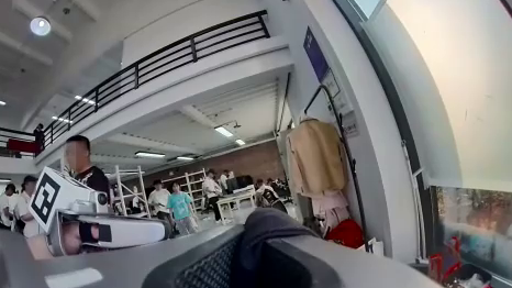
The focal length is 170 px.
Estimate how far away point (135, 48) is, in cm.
308.2
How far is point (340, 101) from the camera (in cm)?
124.3
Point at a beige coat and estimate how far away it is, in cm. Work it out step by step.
Position in the image: (314, 146)
Edge pixels: (309, 119), (322, 193)
Span in pixels = √((322 − 309)² + (193 − 119)²) = 75 px
Actual span ≈ 75.2 cm
Distance = focal length × actual span ÷ span in pixels = 170 × 75.2 ÷ 75 = 170.5 cm
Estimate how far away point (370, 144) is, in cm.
99.5
